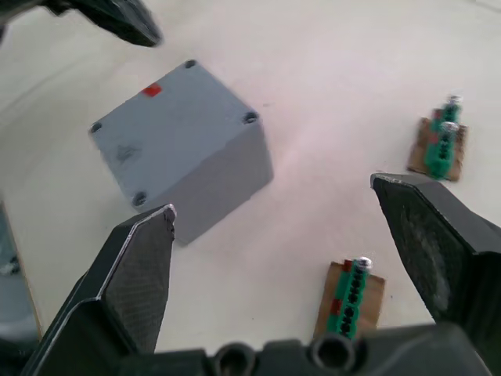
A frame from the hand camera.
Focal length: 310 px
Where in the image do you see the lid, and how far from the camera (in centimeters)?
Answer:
x=168, y=129, 16 cm
